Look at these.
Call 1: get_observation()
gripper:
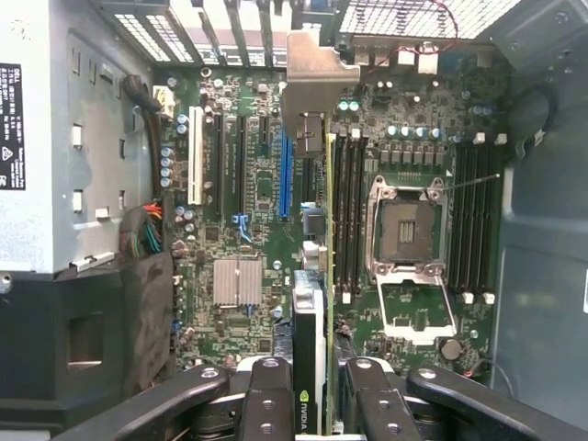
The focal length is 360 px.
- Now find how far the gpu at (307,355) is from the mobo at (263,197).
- About 22.7 centimetres.
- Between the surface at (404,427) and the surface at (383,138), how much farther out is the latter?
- About 26.2 centimetres.
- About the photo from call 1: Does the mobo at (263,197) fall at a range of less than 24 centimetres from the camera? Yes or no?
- No.
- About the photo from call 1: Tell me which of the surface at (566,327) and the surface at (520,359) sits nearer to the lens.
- The surface at (566,327).
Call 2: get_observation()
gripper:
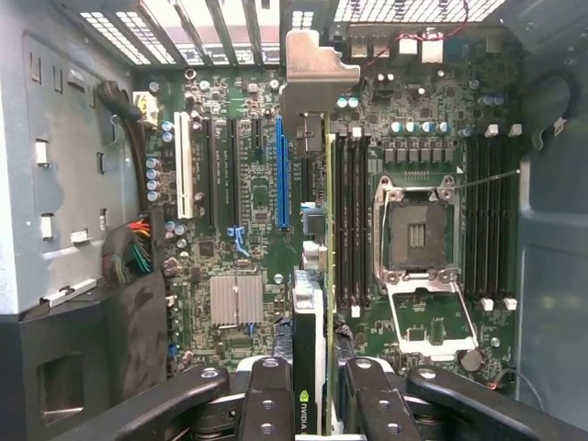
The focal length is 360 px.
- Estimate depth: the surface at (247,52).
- About 27.3 centimetres.
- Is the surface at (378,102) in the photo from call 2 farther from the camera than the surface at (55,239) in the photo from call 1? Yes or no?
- Yes.
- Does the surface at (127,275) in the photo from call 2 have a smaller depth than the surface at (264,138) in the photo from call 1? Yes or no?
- Yes.
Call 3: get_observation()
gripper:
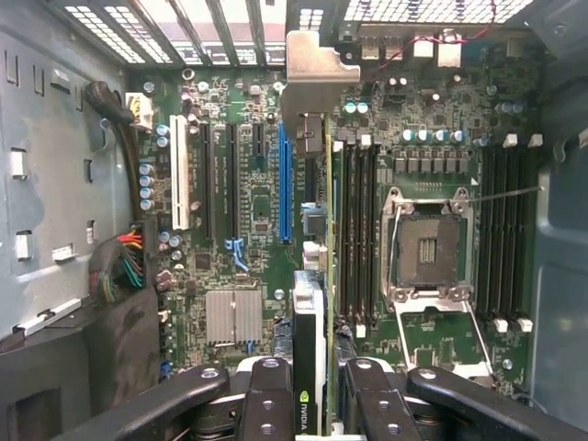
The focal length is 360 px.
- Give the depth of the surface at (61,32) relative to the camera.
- About 19.7 centimetres.
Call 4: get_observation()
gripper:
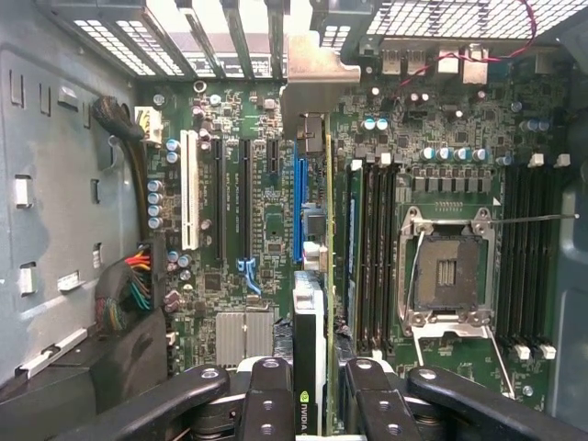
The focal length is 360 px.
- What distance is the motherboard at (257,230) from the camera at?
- About 27.8 centimetres.
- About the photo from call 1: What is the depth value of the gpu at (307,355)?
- About 12.3 centimetres.
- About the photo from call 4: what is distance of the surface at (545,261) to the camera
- About 28.3 centimetres.
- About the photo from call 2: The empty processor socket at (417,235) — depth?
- About 31.4 centimetres.
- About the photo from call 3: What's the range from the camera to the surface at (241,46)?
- About 24.1 centimetres.
